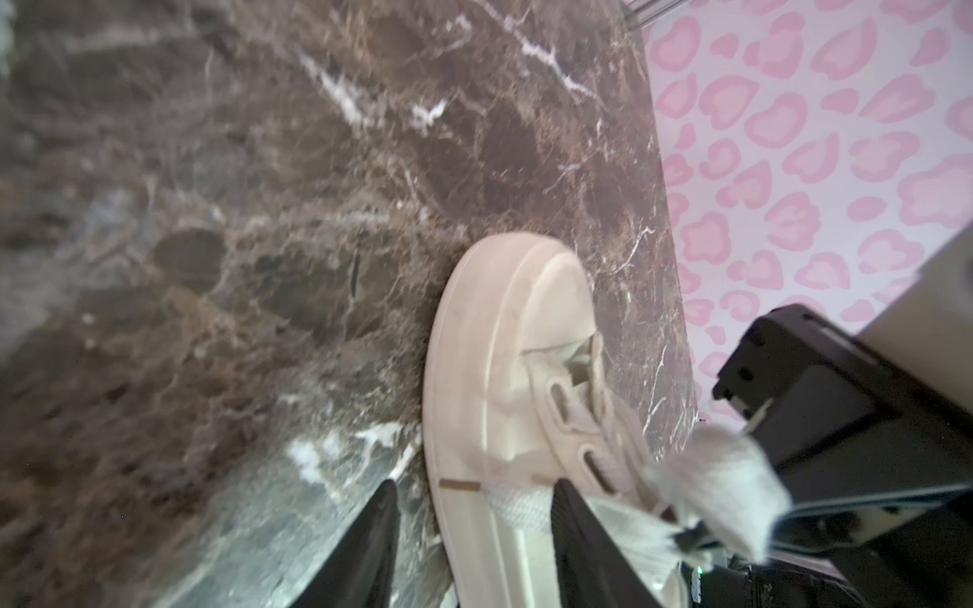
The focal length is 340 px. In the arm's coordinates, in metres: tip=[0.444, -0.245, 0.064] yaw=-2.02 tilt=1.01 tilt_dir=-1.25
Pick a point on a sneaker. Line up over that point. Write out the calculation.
Sneaker: at (525, 421)
Where the gripper would land: (363, 464)
Offset right in the image ~ 0.046 m
Offset up in the image ~ 0.013 m
Image right, in the arm's axes = (cos(yaw), sin(yaw)) = (cos(-2.02), sin(-2.02)) = (-0.434, -0.901)
Image up, in the arm's axes = (-sin(yaw), cos(yaw)) = (0.901, -0.434)
Move = offset right * image right + offset up * image up = 0.046 * (-0.434, -0.901) + 0.013 * (0.901, -0.434) = (-0.008, -0.047) m
Target = tip + move = (0.444, -0.245) + (-0.008, -0.047) = (0.436, -0.292) m
Distance to move = sqrt((-0.008)**2 + (-0.047)**2) = 0.048 m
Lined up before the move (within 0.02 m)? 0.048 >= 0.02, so no
